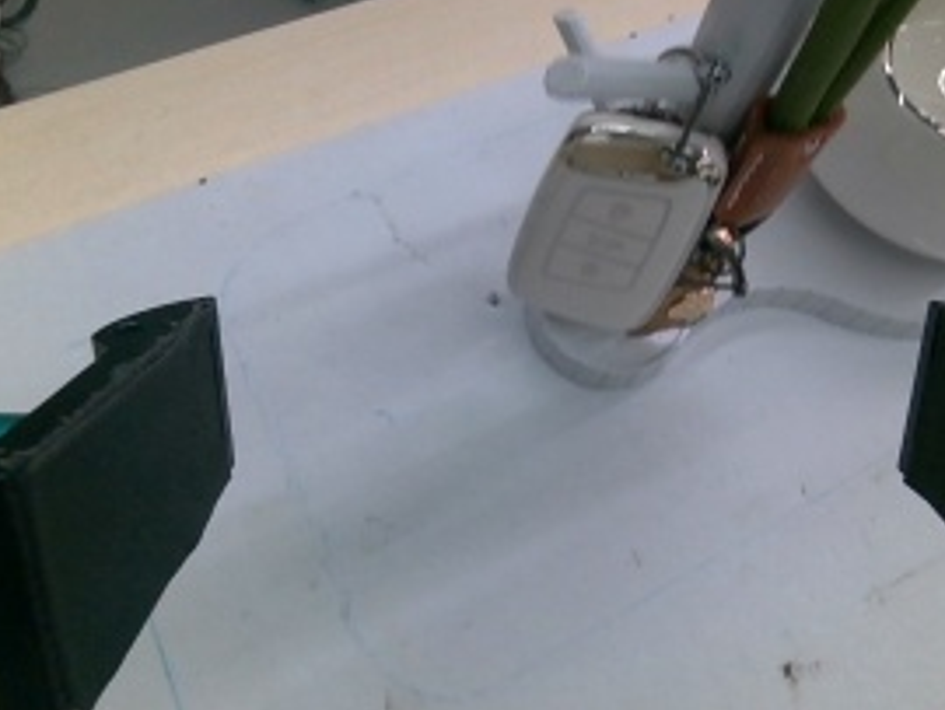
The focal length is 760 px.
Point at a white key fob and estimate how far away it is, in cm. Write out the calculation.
Pixel: (628, 194)
Edge pixels: (539, 190), (692, 249)
Apparent size = sqrt((692 - 539)^2 + (249 - 190)^2) = 164 px
True size: about 3.9 cm
Depth = focal length * true size / apparent size = 760 * 3.9 / 164 = 18.1 cm
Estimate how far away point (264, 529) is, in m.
0.242
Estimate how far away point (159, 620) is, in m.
0.228
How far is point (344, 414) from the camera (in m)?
0.260
